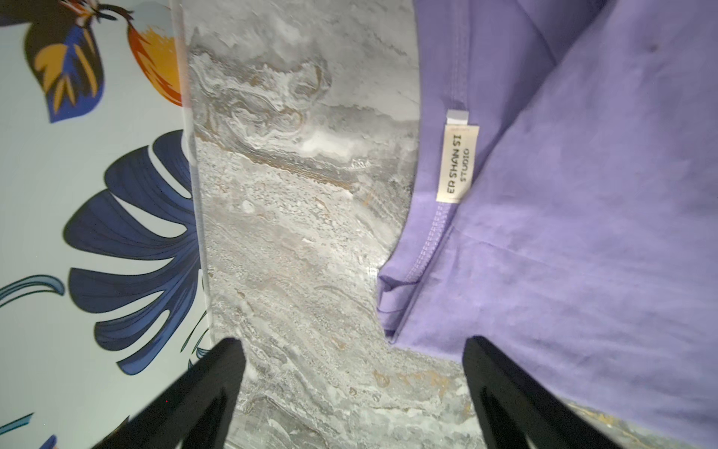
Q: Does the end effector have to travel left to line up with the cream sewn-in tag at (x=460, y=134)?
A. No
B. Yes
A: A. No
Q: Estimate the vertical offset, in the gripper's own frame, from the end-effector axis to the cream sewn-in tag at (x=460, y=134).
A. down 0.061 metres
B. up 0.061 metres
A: B. up 0.061 metres
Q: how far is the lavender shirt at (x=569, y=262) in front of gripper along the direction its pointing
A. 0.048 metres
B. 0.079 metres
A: A. 0.048 metres
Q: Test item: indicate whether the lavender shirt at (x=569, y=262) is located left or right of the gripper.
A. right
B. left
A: A. right
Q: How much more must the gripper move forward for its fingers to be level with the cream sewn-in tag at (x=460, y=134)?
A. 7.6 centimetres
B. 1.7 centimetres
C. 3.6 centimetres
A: A. 7.6 centimetres
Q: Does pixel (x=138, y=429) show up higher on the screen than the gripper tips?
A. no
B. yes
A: A. no
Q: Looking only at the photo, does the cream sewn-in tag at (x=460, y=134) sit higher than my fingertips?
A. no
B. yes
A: B. yes
